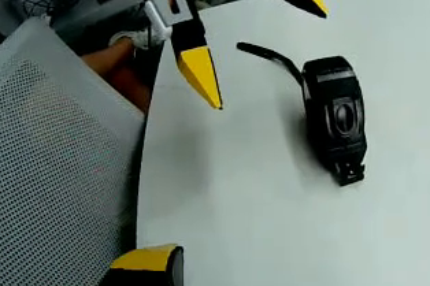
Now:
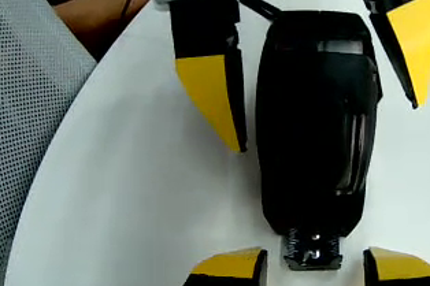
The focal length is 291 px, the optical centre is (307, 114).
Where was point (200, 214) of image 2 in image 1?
[280, 177]
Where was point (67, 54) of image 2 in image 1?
[120, 109]
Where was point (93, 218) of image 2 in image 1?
[208, 206]
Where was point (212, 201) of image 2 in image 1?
[284, 169]
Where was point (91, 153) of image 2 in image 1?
[184, 171]
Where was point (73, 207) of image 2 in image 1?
[187, 207]
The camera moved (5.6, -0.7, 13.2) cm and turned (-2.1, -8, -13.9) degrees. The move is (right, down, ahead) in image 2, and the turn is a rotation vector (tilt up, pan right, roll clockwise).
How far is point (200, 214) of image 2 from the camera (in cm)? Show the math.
Match in image 1: (280, 177)
Lens distortion: too large to triangulate
Depth by eye ~ 14.1 cm
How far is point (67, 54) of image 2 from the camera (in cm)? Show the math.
Match in image 1: (120, 109)
Lens distortion: too large to triangulate
Depth by eye ~ 20.9 cm
